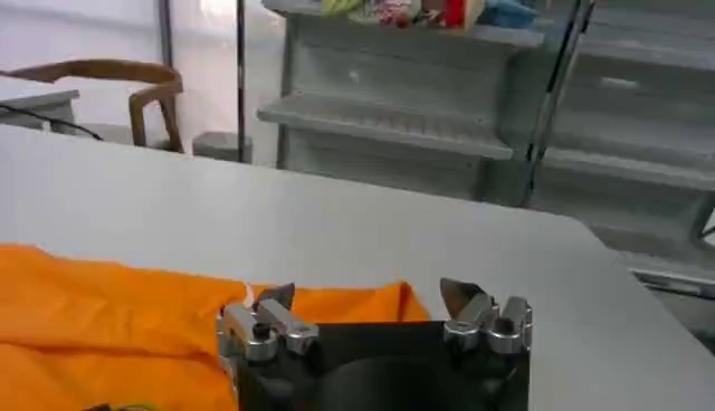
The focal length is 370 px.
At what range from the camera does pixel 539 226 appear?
1.867 feet

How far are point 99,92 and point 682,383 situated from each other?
7.859ft

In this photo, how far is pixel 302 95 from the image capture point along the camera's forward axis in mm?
1585

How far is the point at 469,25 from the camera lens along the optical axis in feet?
3.609

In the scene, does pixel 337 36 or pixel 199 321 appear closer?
pixel 199 321

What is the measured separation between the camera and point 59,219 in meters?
0.421

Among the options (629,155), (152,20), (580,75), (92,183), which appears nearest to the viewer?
(92,183)

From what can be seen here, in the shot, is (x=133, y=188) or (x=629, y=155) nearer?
(x=133, y=188)

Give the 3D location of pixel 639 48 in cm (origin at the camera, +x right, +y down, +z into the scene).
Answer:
(84.8, -50.0, 111.8)

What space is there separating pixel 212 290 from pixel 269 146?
1264 millimetres

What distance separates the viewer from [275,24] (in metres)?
1.379

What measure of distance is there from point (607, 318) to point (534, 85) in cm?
100.6

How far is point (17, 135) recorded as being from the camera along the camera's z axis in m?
0.635

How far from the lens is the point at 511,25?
3.768 feet

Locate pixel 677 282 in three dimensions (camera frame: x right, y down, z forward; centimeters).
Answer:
(111.5, 24.5, 129.3)

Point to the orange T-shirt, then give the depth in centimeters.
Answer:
(112, 323), 29.3 centimeters

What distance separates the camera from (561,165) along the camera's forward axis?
119.9 cm

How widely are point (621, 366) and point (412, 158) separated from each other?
4.506ft
